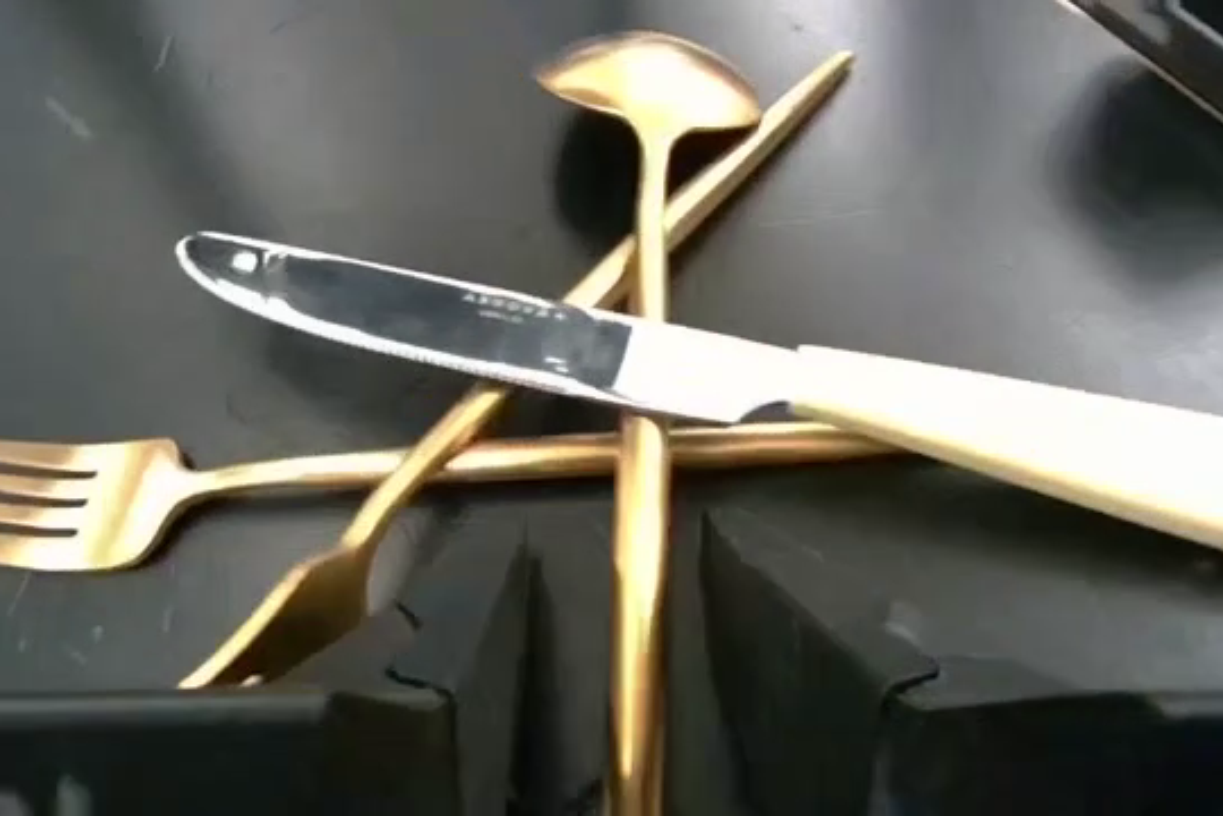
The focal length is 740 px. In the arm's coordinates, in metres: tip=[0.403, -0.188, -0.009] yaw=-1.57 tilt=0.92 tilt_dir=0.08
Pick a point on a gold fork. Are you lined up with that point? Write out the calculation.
Gold fork: pixel (21, 488)
Going straight down, the gripper lands at: (616, 543)
Gap right in the picture ≈ -0.094 m
Gap up in the picture ≈ 0.010 m
Picture right, in the arm's axes = (cos(yaw), sin(yaw)) = (cos(-1.57), sin(-1.57)) = (0.001, -1.000)
Picture up, in the arm's axes = (-sin(yaw), cos(yaw)) = (1.000, 0.001)
Move = gap right · picture right + gap up · picture up = -0.094 · (0.001, -1.000) + 0.010 · (1.000, 0.001) = (0.010, 0.094) m
Goal = tip + move = (0.403, -0.188) + (0.010, 0.094) = (0.413, -0.094) m
Distance to move = √(0.010² + 0.094²) = 0.095 m
Lined up (within 0.02 m)? 0.095 ≥ 0.02, so no
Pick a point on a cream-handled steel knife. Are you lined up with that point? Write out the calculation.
Cream-handled steel knife: pixel (723, 375)
Going straight down, the gripper lands at: (616, 543)
Gap right in the picture ≈ 0.016 m
Gap up in the picture ≈ 0.013 m
Picture right, in the arm's axes = (cos(yaw), sin(yaw)) = (cos(-1.57), sin(-1.57)) = (0.001, -1.000)
Picture up, in the arm's axes = (-sin(yaw), cos(yaw)) = (1.000, 0.001)
Move = gap right · picture right + gap up · picture up = 0.016 · (0.001, -1.000) + 0.013 · (1.000, 0.001) = (0.013, -0.016) m
Goal = tip + move = (0.403, -0.188) + (0.013, -0.016) = (0.416, -0.204) m
Distance to move = √(0.013² + (-0.016)²) = 0.021 m
Lined up (within 0.02 m)? 0.021 ≥ 0.02, so no
